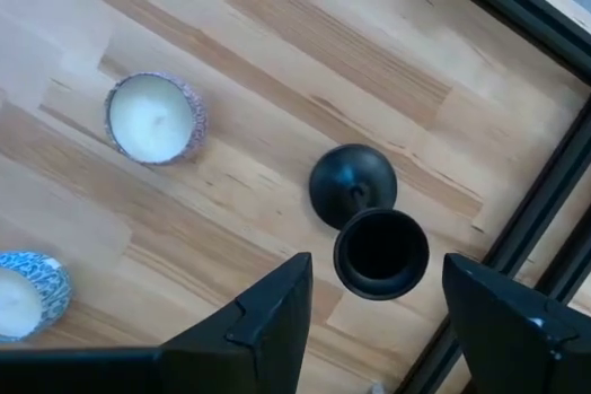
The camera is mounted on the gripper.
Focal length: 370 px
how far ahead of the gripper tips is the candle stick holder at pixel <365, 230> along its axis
0.9 in.
